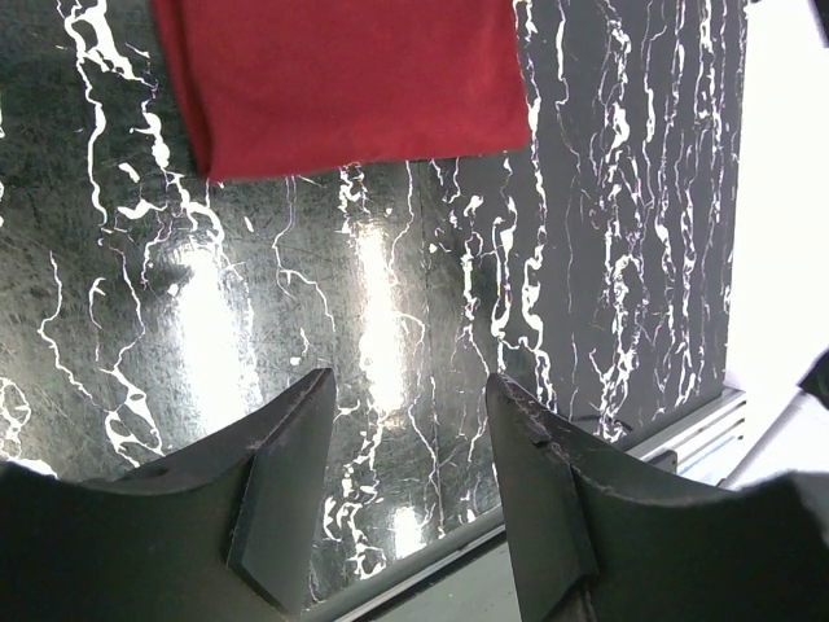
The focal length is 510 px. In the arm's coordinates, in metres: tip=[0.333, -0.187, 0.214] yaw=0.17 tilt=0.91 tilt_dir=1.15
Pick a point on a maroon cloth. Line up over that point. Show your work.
Maroon cloth: at (292, 87)
Going straight down, the gripper lands at: (223, 305)
Gap right in the image ≈ 0.042 m
Gap up in the image ≈ 0.133 m
Image right, in the arm's axes = (cos(yaw), sin(yaw)) = (cos(0.17), sin(0.17)) = (0.986, 0.169)
Image up, in the arm's axes = (-sin(yaw), cos(yaw)) = (-0.169, 0.986)
Move = gap right × image right + gap up × image up = 0.042 × (0.986, 0.169) + 0.133 × (-0.169, 0.986) = (0.019, 0.138) m
New position = tip + move = (0.333, -0.187) + (0.019, 0.138) = (0.352, -0.049) m
Length of the move = √(0.019² + 0.138²) = 0.139 m
Already lined up (within 0.02 m)? 0.139 ≥ 0.02, so no
